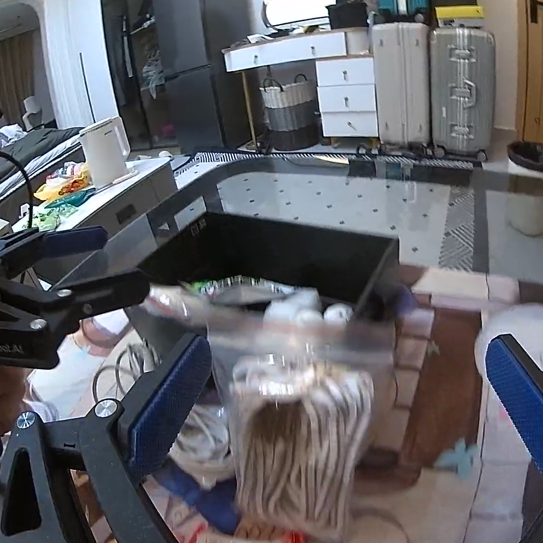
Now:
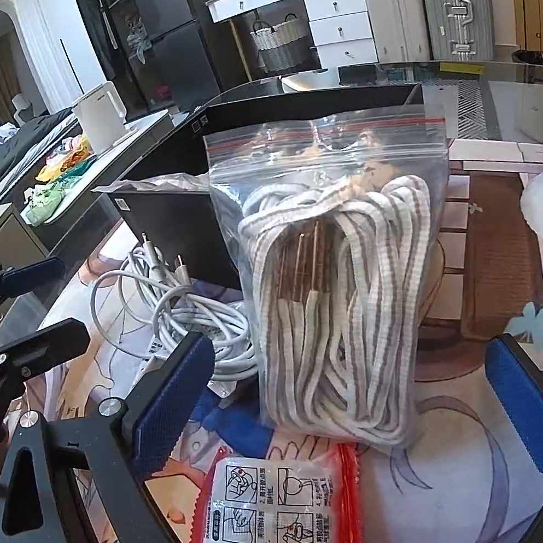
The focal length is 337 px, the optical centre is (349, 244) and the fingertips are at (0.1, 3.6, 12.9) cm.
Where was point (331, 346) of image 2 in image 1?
[291, 473]
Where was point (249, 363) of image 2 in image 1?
[229, 468]
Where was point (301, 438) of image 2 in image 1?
[263, 524]
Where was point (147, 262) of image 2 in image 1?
[142, 357]
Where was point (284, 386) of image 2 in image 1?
[254, 492]
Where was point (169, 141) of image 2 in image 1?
[167, 242]
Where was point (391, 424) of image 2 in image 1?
[331, 526]
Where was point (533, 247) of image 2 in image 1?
[477, 389]
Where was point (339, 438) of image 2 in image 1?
[292, 529]
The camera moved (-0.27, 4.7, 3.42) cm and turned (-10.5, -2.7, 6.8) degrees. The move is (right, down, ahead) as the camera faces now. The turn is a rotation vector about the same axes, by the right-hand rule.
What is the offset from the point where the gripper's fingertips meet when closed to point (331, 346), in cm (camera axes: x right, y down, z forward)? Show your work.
In image 1: (291, 473)
Lens distortion: too large to triangulate
Estimated depth ≈ 10.7 cm
Right of the camera = (x − centre x) × depth / focal length = (331 − 349) × 10.7 / 337 = -0.6 cm
Down from the camera = (y − centre y) × depth / focal length = (346 − 244) × 10.7 / 337 = 3.2 cm
Offset = (right, down, depth) − fingertips = (-0.6, 3.2, 10.7) − (0.1, 3.6, 12.9) = (-0.7, -0.4, -2.2) cm
Would closing now pinch that exact spot? yes
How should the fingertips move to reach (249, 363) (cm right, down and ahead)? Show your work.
In image 1: (229, 468)
Lens distortion: too large to triangulate
Estimated depth ≈ 12.6 cm
Right of the camera ≈ -4.0 cm
Down from the camera ≈ 4.8 cm
Offset = (right, down, depth) − fingertips = (-4.0, 4.8, 12.6) − (0.1, 3.6, 12.9) = (-4.1, 1.2, -0.3) cm
Would closing now pinch that exact spot? maybe
